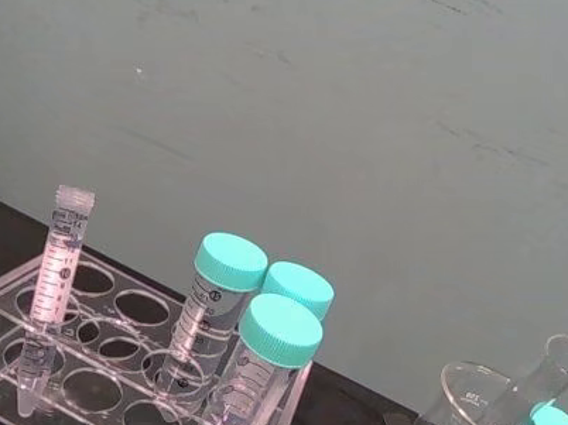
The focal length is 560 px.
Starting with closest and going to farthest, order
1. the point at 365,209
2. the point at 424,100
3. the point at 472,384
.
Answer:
the point at 472,384 < the point at 424,100 < the point at 365,209

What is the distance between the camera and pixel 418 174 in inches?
28.14

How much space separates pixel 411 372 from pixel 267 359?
628 mm

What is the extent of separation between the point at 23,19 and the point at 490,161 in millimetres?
655

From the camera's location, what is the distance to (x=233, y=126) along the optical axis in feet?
2.46

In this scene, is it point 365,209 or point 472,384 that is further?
point 365,209

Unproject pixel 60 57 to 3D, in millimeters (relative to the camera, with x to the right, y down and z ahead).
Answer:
(-316, -220, 775)

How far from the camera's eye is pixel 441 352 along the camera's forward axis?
30.65 inches

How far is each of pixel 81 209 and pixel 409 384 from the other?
26.10 inches

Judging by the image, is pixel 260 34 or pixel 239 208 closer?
pixel 260 34

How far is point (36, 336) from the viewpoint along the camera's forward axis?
26.4cm

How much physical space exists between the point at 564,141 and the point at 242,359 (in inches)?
22.28

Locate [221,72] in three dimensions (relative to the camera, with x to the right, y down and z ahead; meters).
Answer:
(-0.083, -0.182, 0.734)

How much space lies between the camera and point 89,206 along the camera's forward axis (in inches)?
10.35

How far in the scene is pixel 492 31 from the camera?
651mm

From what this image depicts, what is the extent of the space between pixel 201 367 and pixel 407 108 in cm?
50.1

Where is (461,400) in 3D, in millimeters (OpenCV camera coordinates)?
(98, 104, 309)

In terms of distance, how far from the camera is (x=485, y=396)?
1.040 feet

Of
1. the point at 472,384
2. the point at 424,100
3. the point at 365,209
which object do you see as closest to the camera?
the point at 472,384

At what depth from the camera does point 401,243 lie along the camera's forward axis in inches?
29.35

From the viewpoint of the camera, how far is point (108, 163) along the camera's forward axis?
31.77 inches

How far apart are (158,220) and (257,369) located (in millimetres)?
616

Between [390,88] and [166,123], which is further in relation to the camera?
[166,123]
